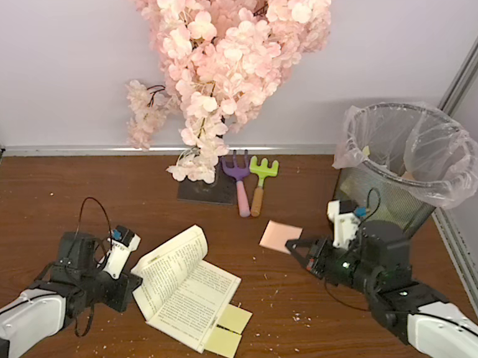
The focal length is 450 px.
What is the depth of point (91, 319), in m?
0.818
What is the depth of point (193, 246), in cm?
94.3
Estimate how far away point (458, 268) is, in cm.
101.8
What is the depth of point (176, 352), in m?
0.887
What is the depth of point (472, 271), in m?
1.048
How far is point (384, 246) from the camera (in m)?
0.643
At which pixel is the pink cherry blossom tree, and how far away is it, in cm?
(217, 35), 67.4 cm
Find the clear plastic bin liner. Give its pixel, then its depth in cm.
(419, 149), 95.7 cm
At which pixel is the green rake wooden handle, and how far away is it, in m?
(262, 169), 1.178 m
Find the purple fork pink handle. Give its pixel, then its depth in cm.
(237, 171), 118.4 cm
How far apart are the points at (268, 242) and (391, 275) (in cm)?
26.4
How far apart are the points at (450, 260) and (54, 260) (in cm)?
86.3
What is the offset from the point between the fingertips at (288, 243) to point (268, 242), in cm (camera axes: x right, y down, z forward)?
-3.2, 0.3, 3.4
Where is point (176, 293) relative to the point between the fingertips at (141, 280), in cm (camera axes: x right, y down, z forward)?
7.1, 3.5, 3.6
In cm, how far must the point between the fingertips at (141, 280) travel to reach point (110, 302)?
10.3
